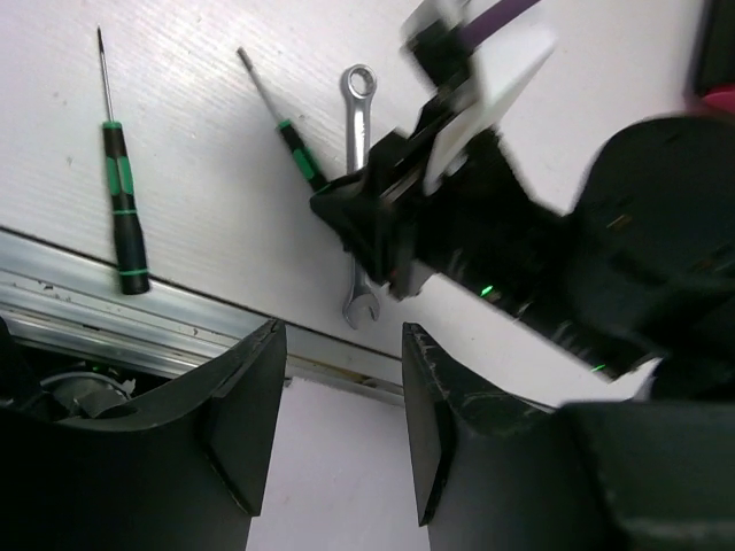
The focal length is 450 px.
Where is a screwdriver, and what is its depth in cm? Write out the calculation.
Pixel: (126, 224)
Edge pixels: (99, 27), (136, 294)
Size in the image = sqrt((136 - 99)**2 + (294 - 27)**2) = 270 px
Physical size ~ 15.0 cm
Depth = focal length * physical size / size in the image = 450 * 15.0 / 270 = 25.0 cm
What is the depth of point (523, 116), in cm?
38.6
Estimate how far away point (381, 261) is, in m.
0.25
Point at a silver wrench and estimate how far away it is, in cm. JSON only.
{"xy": [358, 86], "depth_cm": 31.6}
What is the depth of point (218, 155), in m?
0.28
